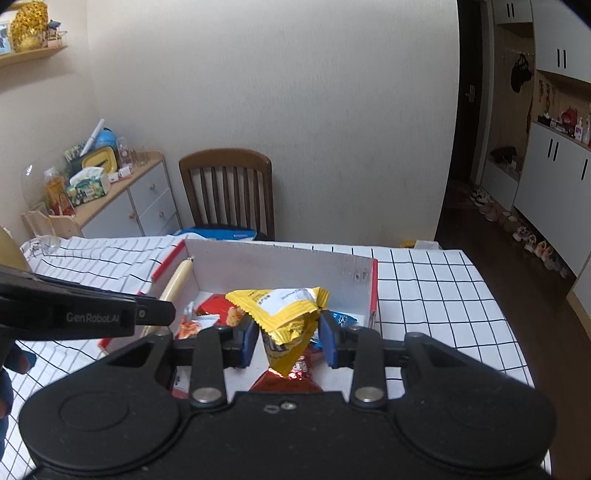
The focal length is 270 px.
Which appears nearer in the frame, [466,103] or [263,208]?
[263,208]

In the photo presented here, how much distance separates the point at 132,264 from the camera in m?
0.514

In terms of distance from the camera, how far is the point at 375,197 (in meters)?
1.163

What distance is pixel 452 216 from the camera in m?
2.058

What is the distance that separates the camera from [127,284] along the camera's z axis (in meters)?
0.458

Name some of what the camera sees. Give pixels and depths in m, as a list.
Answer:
- yellow packet (284,307): 0.133 m

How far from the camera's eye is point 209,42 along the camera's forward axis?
0.798m

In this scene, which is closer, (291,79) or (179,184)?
(291,79)

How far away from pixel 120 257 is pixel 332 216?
92.8 cm

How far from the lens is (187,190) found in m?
1.178

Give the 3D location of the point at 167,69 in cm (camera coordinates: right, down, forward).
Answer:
(-50.0, -74.5, 86.2)

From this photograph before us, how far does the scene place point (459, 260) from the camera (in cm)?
46.9

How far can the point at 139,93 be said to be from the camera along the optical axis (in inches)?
36.18

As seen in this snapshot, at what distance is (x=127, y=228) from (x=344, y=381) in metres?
0.916

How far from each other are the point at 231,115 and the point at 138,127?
45.4 centimetres

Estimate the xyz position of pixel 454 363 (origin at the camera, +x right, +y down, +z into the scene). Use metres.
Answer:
(0.052, 0.035, 0.069)

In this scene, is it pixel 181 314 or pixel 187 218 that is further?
pixel 187 218

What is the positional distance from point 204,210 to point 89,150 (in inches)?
24.71
